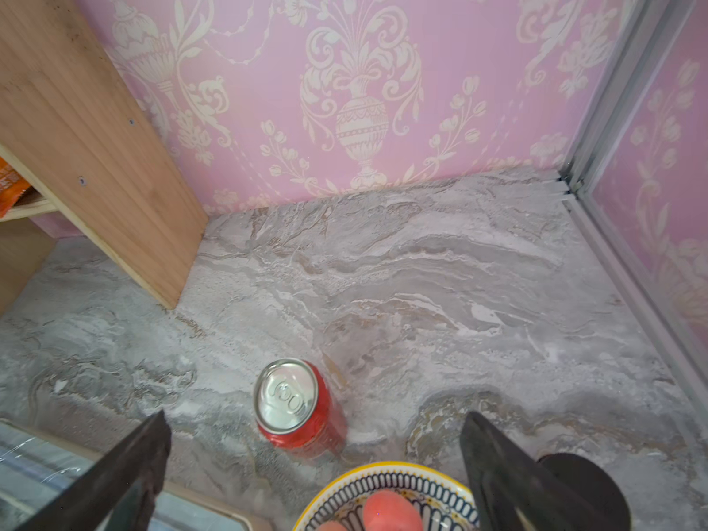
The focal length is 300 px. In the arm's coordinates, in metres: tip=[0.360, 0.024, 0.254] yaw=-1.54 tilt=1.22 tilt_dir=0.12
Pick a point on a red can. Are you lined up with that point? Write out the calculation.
Red can: pixel (295, 409)
Where the gripper would land if lowered vertically: (369, 506)
Offset right in the image ≈ -0.044 m
Offset up in the image ≈ 0.048 m
Image right, in the arm's axes = (cos(yaw), sin(yaw)) = (cos(-1.54), sin(-1.54)) = (0.031, -1.000)
Image up, in the arm's axes = (-sin(yaw), cos(yaw)) = (1.000, 0.031)
Move = offset right · image right + offset up · image up = -0.044 · (0.031, -1.000) + 0.048 · (1.000, 0.031) = (0.047, 0.045) m
Target = tip + move = (0.360, 0.024) + (0.047, 0.045) = (0.407, 0.069) m
Length of the move = √(0.047² + 0.045²) = 0.065 m
Lined up (within 0.02 m)? 0.065 ≥ 0.02, so no
